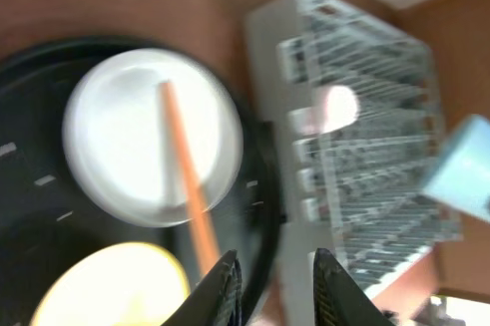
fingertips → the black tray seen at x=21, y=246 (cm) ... 27.0
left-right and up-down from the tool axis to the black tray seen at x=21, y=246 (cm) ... 20.9 left, 11.2 down
